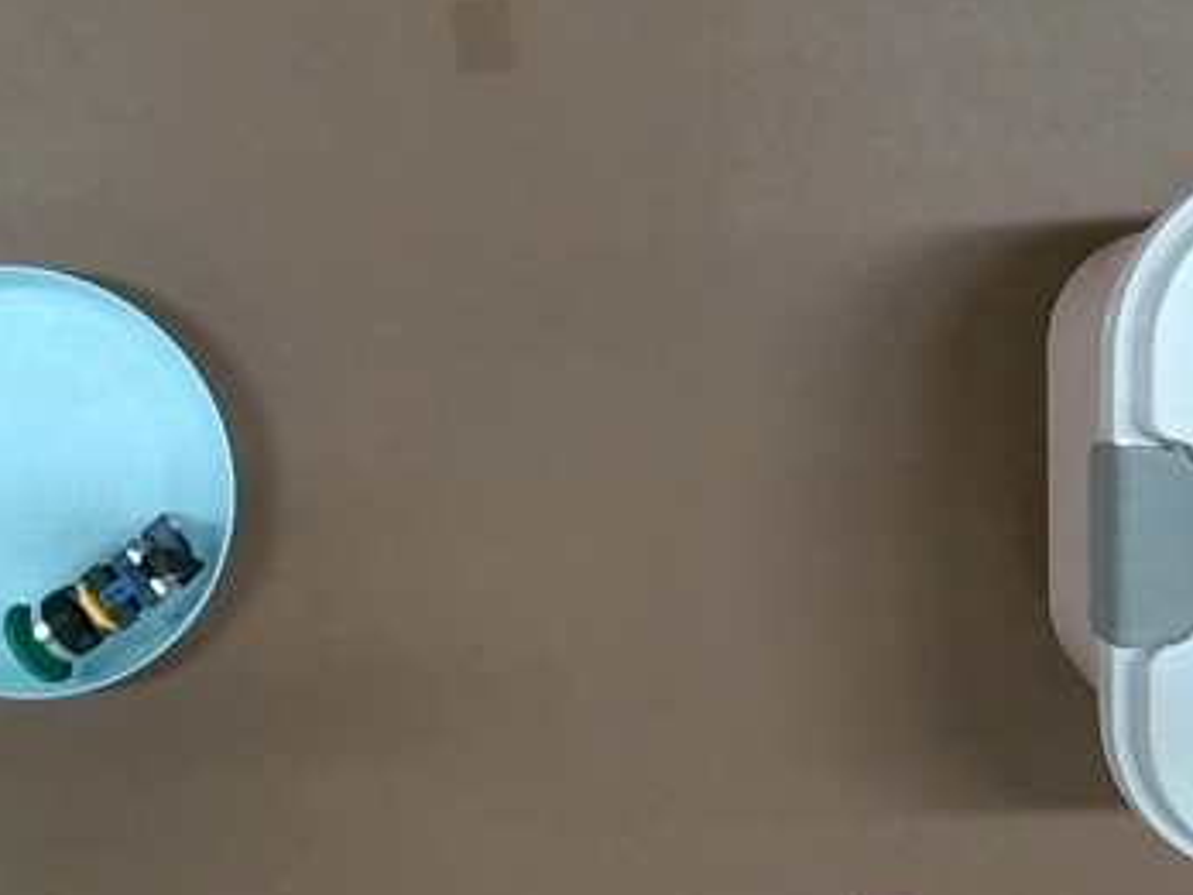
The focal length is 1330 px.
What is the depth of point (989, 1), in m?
0.54
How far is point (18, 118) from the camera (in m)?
0.55
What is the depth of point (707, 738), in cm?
58.3
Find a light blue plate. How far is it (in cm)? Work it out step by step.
Location: (1, 426)
Opposite edges: (18, 269), (18, 697)
Size in pixels = 697 - 269 = 428 px
Real size ~ 18.2 cm
Distance = focal length * real size / size in pixels = 1330 * 18.2 / 428 = 56.6 cm
